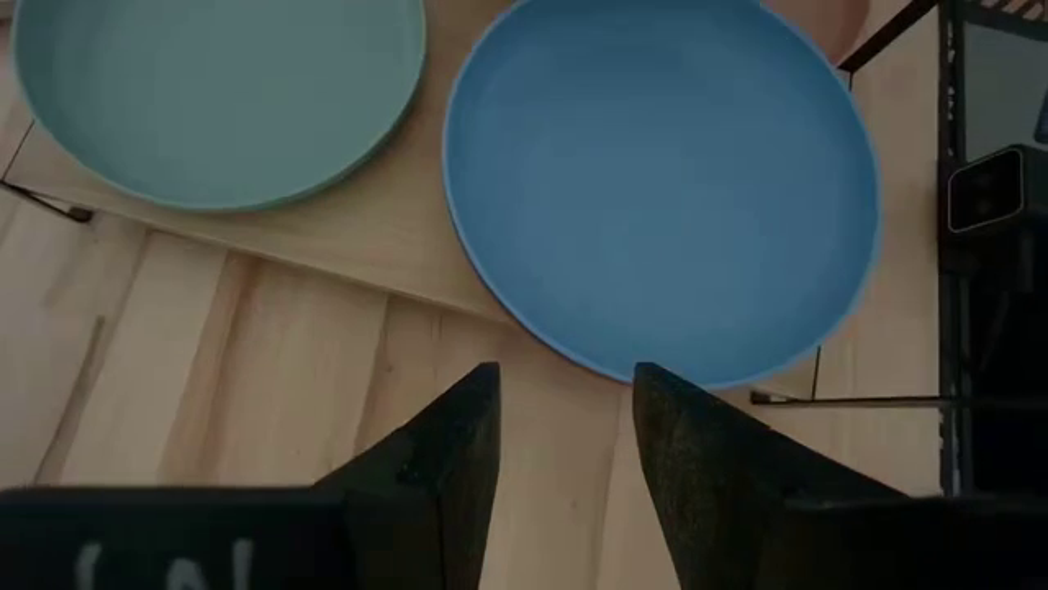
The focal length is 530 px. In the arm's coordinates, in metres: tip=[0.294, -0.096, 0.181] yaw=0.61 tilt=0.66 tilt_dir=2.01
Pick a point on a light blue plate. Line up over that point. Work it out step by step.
Light blue plate: pixel (660, 164)
Going straight down, the gripper lands at: (503, 437)
Gap right in the image ≈ 0.067 m
Gap up in the image ≈ 0.124 m
Image right, in the arm's axes = (cos(yaw), sin(yaw)) = (cos(0.61), sin(0.61)) = (0.820, 0.573)
Image up, in the arm's axes = (-sin(yaw), cos(yaw)) = (-0.573, 0.820)
Move = gap right · image right + gap up · image up = 0.067 · (0.820, 0.573) + 0.124 · (-0.573, 0.820) = (-0.016, 0.140) m
Goal = tip + move = (0.294, -0.096) + (-0.016, 0.140) = (0.278, 0.044) m
Distance to move = √((-0.016)² + 0.140²) = 0.141 m
Lined up to begin with (within 0.02 m)? 0.141 ≥ 0.02, so no
